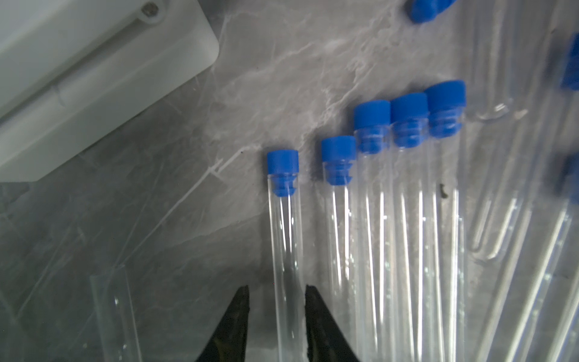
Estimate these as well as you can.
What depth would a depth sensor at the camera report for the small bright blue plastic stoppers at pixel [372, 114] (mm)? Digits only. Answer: 90
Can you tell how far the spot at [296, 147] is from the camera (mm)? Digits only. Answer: 105
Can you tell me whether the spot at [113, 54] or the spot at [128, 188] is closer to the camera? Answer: spot at [113, 54]
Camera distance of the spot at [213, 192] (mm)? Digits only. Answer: 110
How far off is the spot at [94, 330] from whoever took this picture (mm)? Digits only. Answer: 118
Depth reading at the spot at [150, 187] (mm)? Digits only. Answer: 114
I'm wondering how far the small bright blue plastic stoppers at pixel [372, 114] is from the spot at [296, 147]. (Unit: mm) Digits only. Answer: 38
